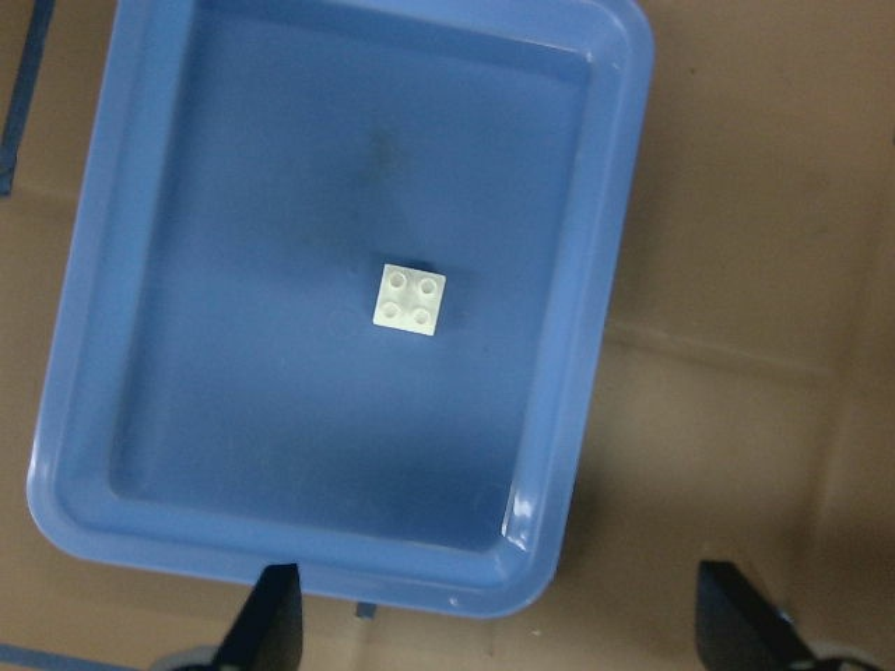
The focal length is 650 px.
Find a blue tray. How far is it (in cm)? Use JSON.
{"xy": [234, 425], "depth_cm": 35.2}
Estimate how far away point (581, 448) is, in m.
0.367
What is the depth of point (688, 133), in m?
0.368
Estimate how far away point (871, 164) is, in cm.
37.5
